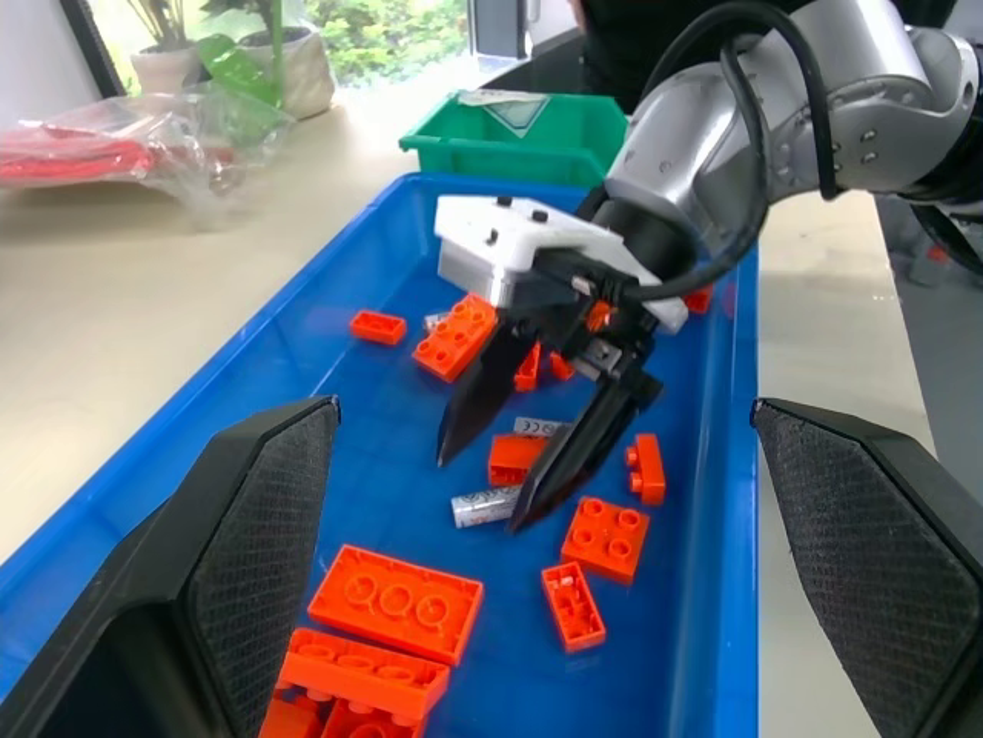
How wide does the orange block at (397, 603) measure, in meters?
0.029 m
